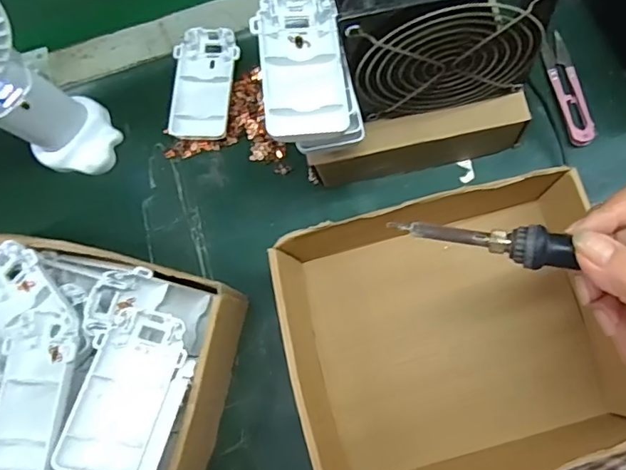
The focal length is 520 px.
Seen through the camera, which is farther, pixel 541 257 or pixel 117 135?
pixel 117 135

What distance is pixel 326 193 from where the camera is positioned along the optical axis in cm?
41.7

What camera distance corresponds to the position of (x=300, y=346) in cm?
38.7

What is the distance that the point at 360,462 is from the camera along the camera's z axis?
14.49 inches

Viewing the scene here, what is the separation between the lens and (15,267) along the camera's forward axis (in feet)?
1.260

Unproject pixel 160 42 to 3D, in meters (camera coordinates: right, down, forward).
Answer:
(-0.127, -0.167, 0.471)

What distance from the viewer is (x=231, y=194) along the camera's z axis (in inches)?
17.01

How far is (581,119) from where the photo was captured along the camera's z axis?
39.2 centimetres

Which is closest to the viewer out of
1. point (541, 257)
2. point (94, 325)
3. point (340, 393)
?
point (541, 257)

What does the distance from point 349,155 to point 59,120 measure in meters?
0.219

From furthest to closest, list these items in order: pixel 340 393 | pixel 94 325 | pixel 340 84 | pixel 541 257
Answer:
pixel 340 393 → pixel 94 325 → pixel 340 84 → pixel 541 257

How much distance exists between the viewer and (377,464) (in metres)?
0.368

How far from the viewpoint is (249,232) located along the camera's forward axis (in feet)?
1.382

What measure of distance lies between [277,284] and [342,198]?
0.110 metres

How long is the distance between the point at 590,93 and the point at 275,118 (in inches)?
11.03

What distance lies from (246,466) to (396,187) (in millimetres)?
234

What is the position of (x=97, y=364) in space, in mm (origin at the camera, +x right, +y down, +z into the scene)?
(-125, 77, 336)

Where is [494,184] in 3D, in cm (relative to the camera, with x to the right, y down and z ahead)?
(12.3, -3.4, 33.0)

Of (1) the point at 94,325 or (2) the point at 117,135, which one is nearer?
(1) the point at 94,325

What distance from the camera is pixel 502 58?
30.5 cm

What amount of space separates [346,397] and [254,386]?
6.8 cm

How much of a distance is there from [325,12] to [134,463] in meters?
0.287

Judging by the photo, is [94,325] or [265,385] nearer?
[94,325]
